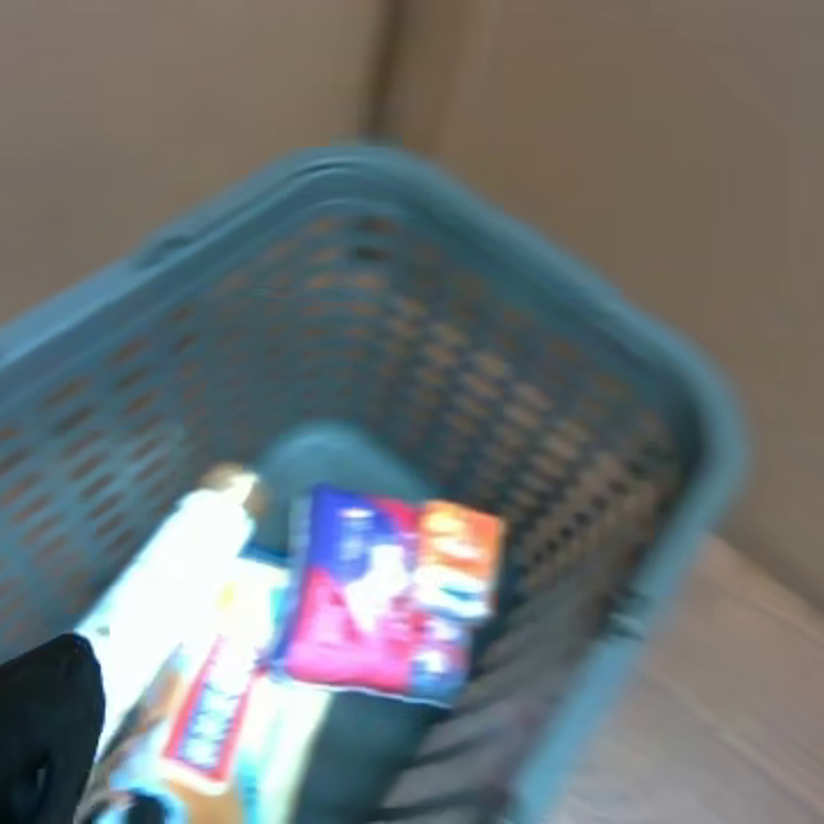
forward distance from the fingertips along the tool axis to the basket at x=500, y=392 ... 38.0 cm.
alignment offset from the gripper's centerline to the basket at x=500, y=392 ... Right by 1.3 cm / down by 13.2 cm.
